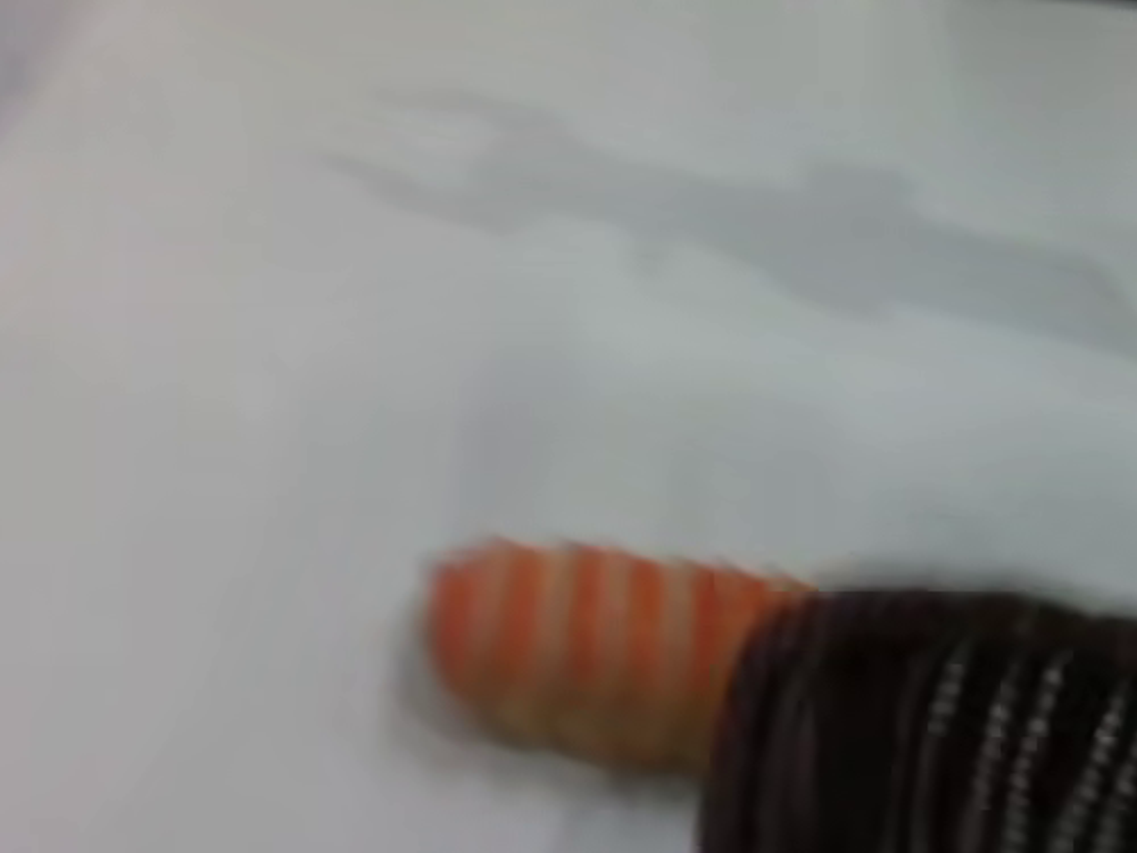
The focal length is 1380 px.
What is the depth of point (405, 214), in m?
0.69
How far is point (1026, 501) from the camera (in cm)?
57.9
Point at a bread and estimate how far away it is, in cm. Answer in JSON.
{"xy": [601, 649], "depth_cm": 46.8}
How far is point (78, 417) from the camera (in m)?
0.59
